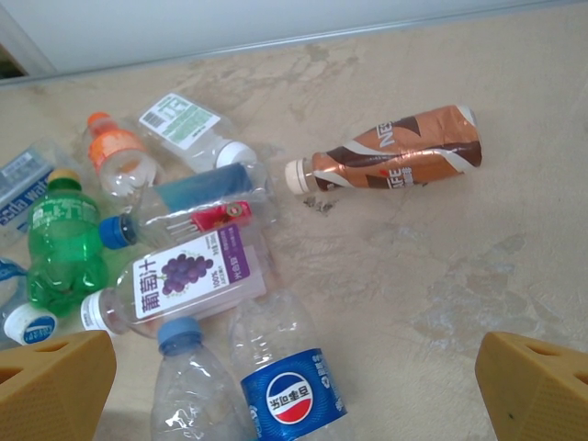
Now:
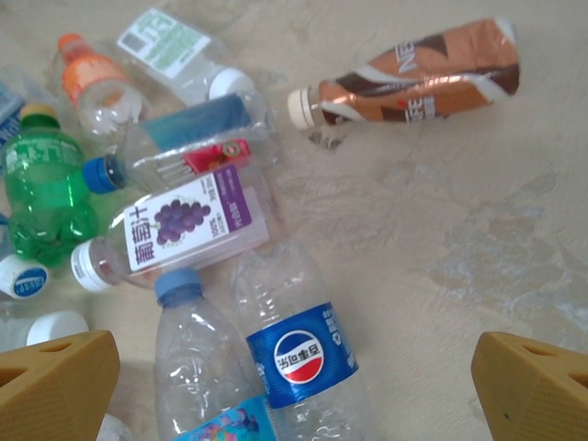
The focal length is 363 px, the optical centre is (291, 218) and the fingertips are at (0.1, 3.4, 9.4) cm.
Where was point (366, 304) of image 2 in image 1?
[355, 353]
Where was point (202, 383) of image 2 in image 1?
[197, 427]
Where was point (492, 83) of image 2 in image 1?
[459, 156]
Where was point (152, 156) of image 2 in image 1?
[164, 216]
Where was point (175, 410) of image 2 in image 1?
out of view
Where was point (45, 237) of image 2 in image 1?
[60, 286]
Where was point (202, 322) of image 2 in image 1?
[200, 368]
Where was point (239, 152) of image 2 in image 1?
[241, 213]
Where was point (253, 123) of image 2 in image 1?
[254, 188]
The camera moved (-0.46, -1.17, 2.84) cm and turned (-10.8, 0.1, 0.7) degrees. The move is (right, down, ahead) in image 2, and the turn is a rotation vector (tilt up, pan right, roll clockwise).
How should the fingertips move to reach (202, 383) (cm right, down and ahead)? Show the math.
Match in image 1: (197, 427)
Lens distortion: small
Without the rotation = (197, 427) rotated by (10.8, -0.1, -0.7) degrees = (206, 345)
Parallax in y = 345 - 383 = -38 px
Pixels from centre = 345 - 218 = 127 px
Depth = (focal length * move down - pixels from centre * move ahead) / parallax = (363 * (-1.17) - 127 * 2.84) / (-38) = (-424.71 - 360.68) / (-38) = -785.39 / (-38) = 20.7 cm
Right of the camera = (x - centre x) * depth / focal length = (202 - 291) * 20.7 / 363 = -5.1 cm
Down from the camera = (y - centre y) * depth / focal length = (383 - 218) * 20.7 / 363 = 9.4 cm
Offset = (right, down, depth) - fingertips = (-5.1, 9.4, 20.7) - (0.1, 3.4, 9.4) = (-5.2, 6.0, 11.3) cm
If I closed now, would that point be between the fingertips? no
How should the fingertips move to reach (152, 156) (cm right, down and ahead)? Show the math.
Match in image 1: (164, 216)
Lens distortion: small
Without the rotation = (164, 216) rotated by (10.8, -0.1, -0.7) degrees = (160, 148)
Parallax in x = 160 - 152 = 8 px, too small to triangulate
Depth by eye ~ 27.9 cm
Right of the camera = (x - centre x) * depth / focal length = (152 - 291) * 27.9 / 363 = -10.7 cm
Down from the camera = (y - centre y) * depth / focal length = (156 - 218) * 27.9 / 363 = -4.8 cm
Offset = (right, down, depth) - fingertips = (-10.7, -4.8, 27.9) - (0.1, 3.4, 9.4) = (-10.8, -8.2, 18.5) cm
If I closed now, would that point be between the fingertips? no
